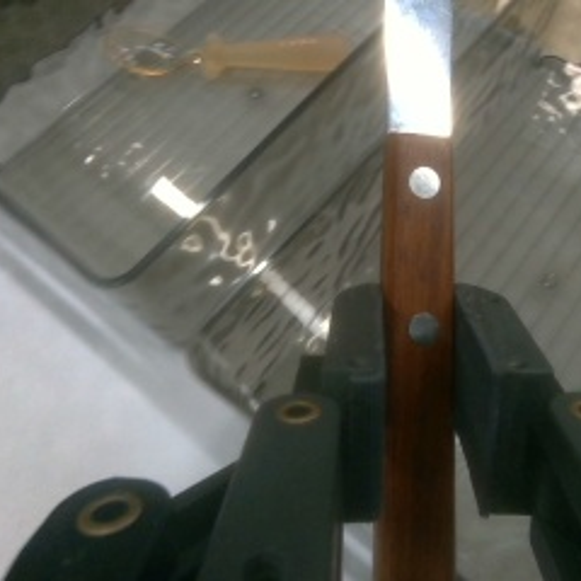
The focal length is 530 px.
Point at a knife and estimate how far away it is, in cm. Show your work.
Pixel: (417, 228)
Endpoints: (386, 290), (453, 290)
Size in the image = 453 - 386 = 67 px
Actual size ≈ 1.2 cm
Depth = focal length × actual size / size in the image = 530 × 1.2 / 67 = 9.5 cm
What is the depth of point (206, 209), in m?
0.174
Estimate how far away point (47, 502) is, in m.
0.207
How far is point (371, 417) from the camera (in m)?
0.070
